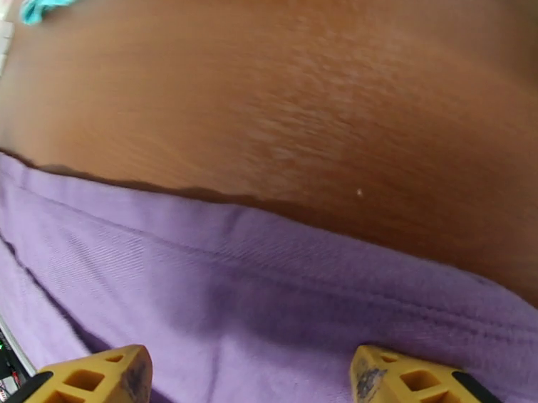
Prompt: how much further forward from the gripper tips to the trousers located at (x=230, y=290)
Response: I'd say 0.024 m.

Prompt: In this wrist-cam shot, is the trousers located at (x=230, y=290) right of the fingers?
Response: no

